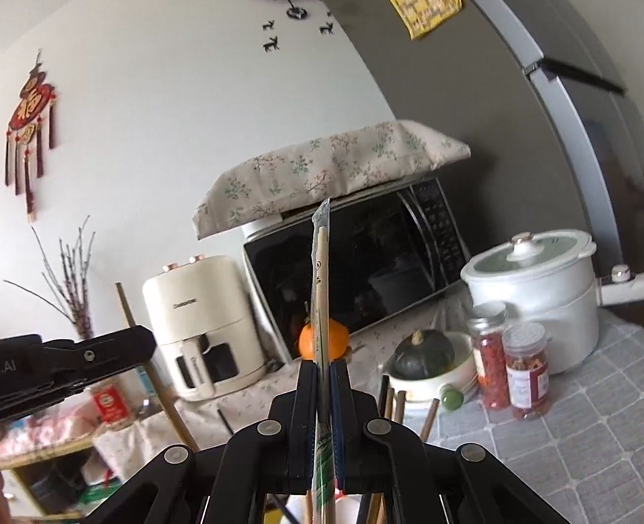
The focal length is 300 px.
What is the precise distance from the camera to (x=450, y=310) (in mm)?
660

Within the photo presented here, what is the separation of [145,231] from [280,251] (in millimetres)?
524

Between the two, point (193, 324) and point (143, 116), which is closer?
point (193, 324)

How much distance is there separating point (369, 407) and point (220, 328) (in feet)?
1.79

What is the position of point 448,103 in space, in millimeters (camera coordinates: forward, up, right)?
(695, 441, 340)

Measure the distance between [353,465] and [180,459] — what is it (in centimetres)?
4.5

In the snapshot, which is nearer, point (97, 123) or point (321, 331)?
point (321, 331)

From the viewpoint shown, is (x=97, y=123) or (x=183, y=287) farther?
(x=97, y=123)

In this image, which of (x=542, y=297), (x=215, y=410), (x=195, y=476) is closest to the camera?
(x=195, y=476)

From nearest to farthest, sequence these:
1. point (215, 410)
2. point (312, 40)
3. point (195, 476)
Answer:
point (195, 476) < point (215, 410) < point (312, 40)

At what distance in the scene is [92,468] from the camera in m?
0.52

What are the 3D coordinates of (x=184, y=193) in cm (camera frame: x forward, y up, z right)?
(83.2, 21.4, -41.4)

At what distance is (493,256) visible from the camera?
1.538 ft

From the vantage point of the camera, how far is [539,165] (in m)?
0.51

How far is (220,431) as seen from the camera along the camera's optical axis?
0.54 meters

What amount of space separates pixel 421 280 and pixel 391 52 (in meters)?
0.75

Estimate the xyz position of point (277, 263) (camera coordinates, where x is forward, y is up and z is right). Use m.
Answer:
(0.551, -0.002, -0.081)

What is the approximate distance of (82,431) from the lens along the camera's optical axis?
1.680 ft

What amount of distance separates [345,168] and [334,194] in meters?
0.06

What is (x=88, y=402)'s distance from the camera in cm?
62.0

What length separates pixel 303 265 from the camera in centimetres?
56.2

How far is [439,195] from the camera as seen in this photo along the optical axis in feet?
2.06

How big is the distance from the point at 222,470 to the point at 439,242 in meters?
0.63
